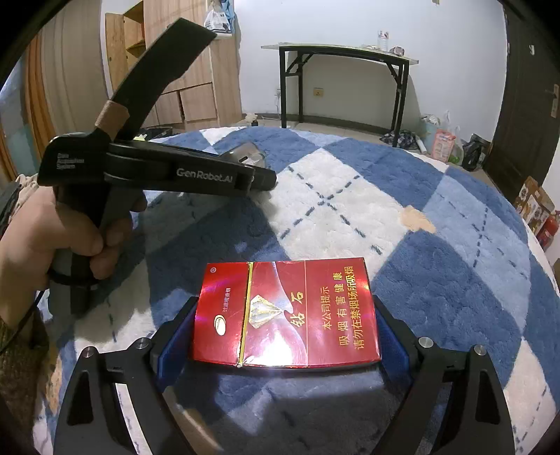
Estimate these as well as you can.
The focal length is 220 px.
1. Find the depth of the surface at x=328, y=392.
87 mm
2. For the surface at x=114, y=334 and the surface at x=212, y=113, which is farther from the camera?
the surface at x=212, y=113
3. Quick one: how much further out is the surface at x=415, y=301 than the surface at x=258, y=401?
22 mm
